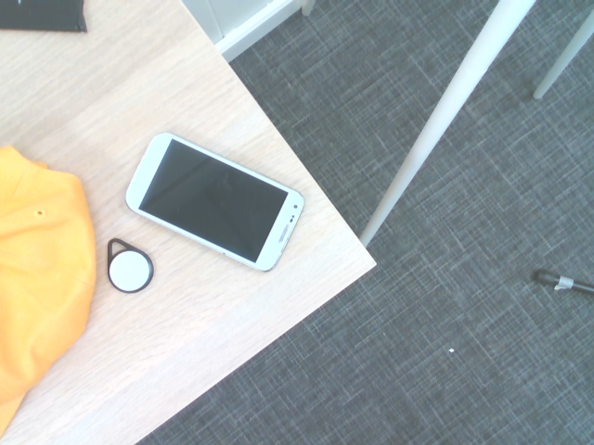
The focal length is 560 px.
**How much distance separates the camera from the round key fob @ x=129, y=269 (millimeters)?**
around 446 mm

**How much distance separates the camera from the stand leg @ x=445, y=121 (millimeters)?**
around 580 mm

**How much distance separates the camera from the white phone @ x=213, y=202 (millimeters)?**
around 444 mm

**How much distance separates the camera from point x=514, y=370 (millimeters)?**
around 1208 mm

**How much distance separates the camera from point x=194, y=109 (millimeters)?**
around 449 mm

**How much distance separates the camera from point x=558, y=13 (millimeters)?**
around 1249 mm

